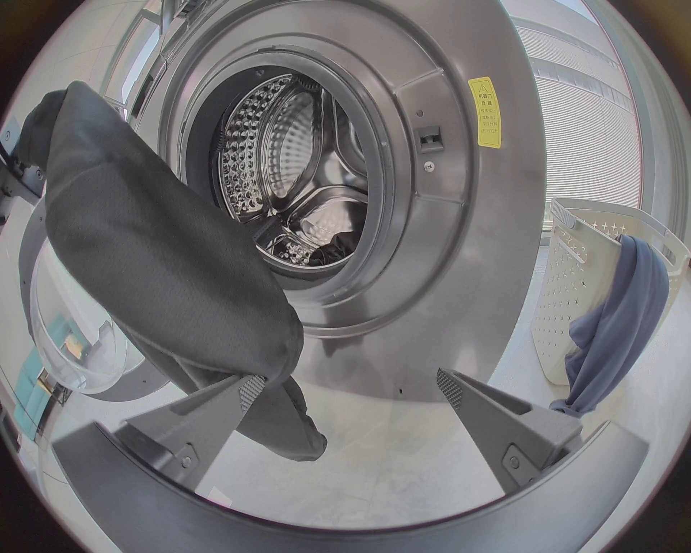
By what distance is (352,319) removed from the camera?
267mm

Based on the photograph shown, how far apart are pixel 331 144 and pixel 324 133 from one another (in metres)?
0.032

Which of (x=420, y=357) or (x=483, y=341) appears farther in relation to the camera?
(x=420, y=357)

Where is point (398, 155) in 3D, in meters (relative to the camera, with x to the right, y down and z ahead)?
(0.042, -0.097, 0.132)

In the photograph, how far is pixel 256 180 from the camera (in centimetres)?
48.6

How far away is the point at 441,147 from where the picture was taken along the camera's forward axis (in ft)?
0.386

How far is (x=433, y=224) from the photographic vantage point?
156 mm

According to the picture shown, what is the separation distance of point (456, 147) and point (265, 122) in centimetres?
52.5

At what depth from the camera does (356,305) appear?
0.249 meters

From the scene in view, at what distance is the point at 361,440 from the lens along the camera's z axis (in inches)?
12.20

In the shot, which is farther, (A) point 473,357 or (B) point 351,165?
(B) point 351,165

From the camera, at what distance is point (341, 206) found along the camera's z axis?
47.3cm

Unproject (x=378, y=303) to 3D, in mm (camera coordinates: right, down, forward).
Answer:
(41, 34, 234)

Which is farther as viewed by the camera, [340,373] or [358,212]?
[358,212]

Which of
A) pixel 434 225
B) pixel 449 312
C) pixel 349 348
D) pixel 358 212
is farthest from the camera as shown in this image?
pixel 358 212

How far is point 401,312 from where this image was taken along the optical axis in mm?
222

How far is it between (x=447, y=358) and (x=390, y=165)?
257 millimetres

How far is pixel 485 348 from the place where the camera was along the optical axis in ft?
0.678

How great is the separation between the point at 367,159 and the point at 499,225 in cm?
12.6

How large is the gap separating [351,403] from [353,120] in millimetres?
503

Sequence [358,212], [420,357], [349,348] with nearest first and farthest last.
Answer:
[420,357] → [349,348] → [358,212]

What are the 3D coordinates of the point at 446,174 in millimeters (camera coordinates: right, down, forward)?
(80, -82, 128)

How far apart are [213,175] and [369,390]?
1.707ft
